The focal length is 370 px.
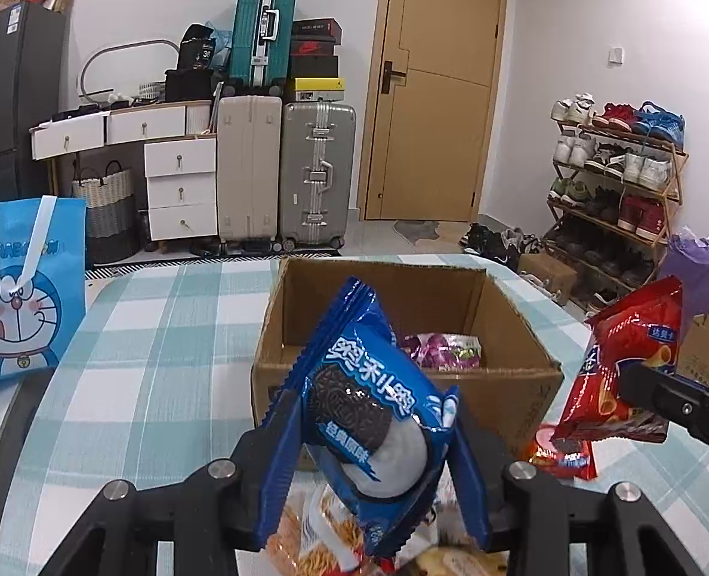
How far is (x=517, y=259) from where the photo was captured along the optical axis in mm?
2486

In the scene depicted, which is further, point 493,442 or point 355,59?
point 355,59

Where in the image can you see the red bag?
(629, 333)

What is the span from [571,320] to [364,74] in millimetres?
2943

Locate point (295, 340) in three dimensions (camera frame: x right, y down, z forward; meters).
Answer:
(-0.075, 0.066, 0.459)

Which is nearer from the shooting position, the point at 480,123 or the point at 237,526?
the point at 237,526

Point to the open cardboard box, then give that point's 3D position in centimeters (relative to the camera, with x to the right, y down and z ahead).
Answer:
[502,398], at (12.0, 8.9, 27.1)

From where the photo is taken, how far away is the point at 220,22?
194.8 centimetres

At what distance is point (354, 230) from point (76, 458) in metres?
2.984

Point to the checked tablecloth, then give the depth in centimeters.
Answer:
(156, 360), 43.8 centimeters

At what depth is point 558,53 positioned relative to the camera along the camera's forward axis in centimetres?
240.1

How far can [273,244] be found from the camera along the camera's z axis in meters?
2.633

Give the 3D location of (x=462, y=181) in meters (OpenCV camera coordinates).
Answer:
(1.112, -1.112, 3.594)

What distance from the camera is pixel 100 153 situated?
2.086 m

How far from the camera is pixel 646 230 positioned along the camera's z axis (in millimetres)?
1525

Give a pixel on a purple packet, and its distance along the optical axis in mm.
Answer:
(443, 351), 396 mm

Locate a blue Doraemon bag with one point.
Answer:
[13,289]

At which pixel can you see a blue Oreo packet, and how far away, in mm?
(372, 402), 104 mm

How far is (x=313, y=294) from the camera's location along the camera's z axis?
17.38 inches

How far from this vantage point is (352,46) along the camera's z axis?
2665 mm

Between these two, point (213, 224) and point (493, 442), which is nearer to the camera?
point (493, 442)

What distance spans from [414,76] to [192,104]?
201.9cm

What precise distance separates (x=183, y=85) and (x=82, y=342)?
82.78 inches
